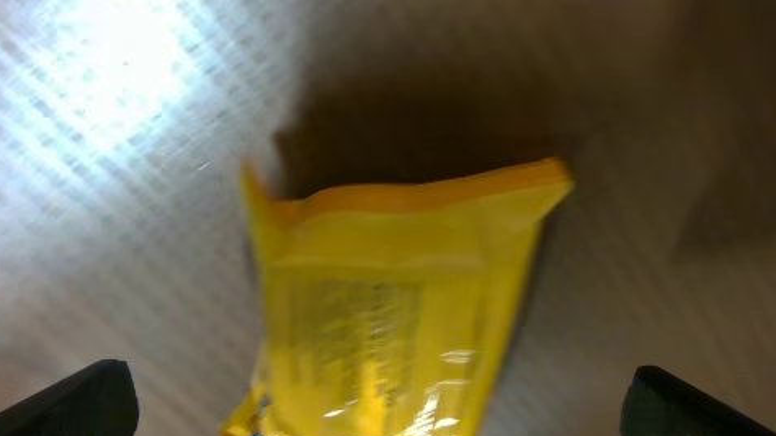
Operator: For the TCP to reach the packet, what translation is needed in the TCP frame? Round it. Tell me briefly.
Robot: It's 0 in right, 1 in up and 0 in forward.
